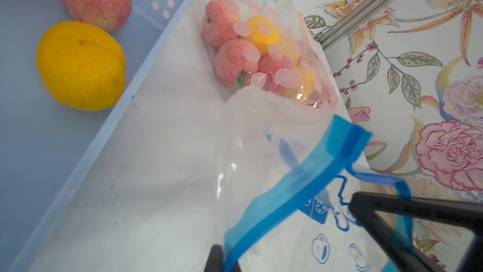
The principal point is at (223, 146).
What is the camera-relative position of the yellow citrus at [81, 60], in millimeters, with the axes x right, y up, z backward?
(-103, 57, -146)

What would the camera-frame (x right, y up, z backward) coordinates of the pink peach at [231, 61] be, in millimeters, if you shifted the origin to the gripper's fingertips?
(13, 154, -171)

